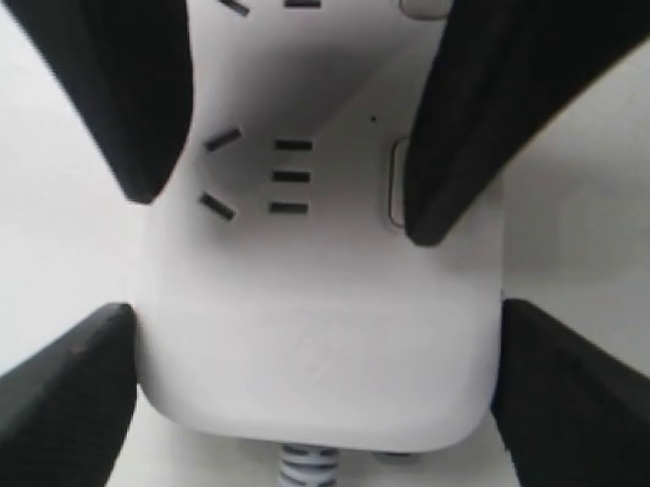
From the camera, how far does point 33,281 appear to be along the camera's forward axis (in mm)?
145

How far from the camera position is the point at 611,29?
5.6 centimetres

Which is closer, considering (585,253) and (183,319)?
(183,319)

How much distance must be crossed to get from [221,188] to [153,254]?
1.8 cm

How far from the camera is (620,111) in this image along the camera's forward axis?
139mm

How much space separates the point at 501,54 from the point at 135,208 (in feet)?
0.35

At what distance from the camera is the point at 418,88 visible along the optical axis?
0.378 feet

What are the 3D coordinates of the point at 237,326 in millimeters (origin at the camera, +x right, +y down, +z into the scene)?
(-16, 15, 113)

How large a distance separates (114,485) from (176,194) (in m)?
0.07

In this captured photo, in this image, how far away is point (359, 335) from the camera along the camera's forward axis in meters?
0.11

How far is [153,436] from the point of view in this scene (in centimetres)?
14.1

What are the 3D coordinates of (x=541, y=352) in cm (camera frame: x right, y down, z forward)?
(3.7, 1.8, 10.4)

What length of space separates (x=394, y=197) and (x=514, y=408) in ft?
0.15

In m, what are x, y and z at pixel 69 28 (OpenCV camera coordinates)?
(-0.026, -0.022, 0.060)

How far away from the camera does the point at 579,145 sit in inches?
5.48

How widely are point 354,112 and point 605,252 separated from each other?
66 mm

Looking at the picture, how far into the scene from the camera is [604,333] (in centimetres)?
13.6

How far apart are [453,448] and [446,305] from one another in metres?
0.04

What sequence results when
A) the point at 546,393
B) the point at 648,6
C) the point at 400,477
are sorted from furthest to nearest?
the point at 400,477 > the point at 546,393 > the point at 648,6

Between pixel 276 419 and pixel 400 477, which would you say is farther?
pixel 400 477

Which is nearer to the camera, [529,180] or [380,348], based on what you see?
[380,348]

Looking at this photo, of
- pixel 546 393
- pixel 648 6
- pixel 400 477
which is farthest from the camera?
pixel 400 477

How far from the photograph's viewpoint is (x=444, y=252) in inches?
4.39
